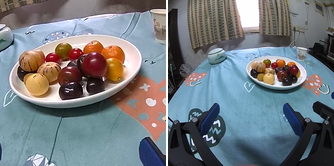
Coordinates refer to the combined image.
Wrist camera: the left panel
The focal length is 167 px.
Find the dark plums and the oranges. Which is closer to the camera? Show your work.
Dark plums: pixel (70, 90), depth: about 24.0 cm
Oranges: pixel (113, 52), depth: about 29.4 cm
Depths: 24.0 < 29.4
Answer: dark plums
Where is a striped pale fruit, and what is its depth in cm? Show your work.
Location: (30, 61)
Edge pixels: (22, 69), (37, 52)
Size in pixels = sqrt((37 - 22)^2 + (69 - 52)^2) = 23 px
Actual size: about 4.3 cm
Distance = focal length * actual size / size in pixels = 167 * 4.3 / 23 = 31.2 cm
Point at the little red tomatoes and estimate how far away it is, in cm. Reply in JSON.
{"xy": [52, 56], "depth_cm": 34.7}
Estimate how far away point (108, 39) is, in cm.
37.6
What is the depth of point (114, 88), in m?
0.220
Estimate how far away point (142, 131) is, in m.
0.195
